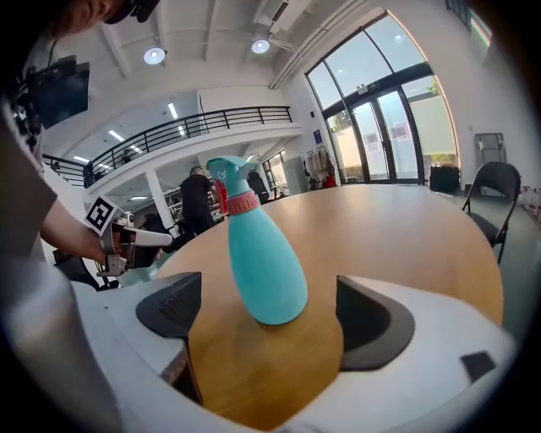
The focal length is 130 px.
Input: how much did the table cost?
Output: Can't tell the table's price from a photo.
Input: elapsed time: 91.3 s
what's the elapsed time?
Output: Elapsed time is 91.3 s.
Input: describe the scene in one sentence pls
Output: A gripper's two dark-tipped jaws are either side of a teal spray bottle on a round wooden table, in a bright hall with a balcony, tall glass doors and people in the background.
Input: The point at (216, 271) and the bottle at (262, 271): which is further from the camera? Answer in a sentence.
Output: I think the point at (216, 271).
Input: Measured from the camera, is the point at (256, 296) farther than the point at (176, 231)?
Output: No
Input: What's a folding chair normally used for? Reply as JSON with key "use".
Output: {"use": "sitting on"}
